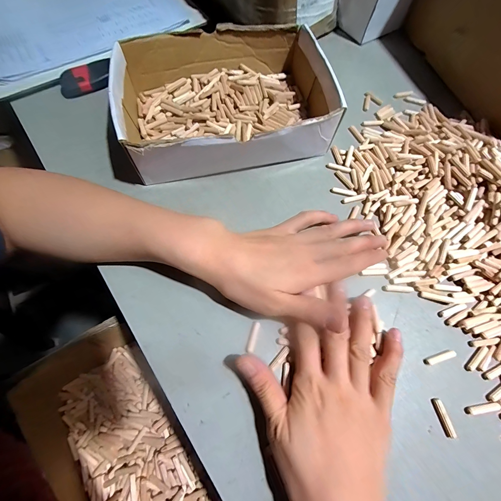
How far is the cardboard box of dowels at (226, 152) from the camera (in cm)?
31.0
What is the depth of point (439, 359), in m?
0.240
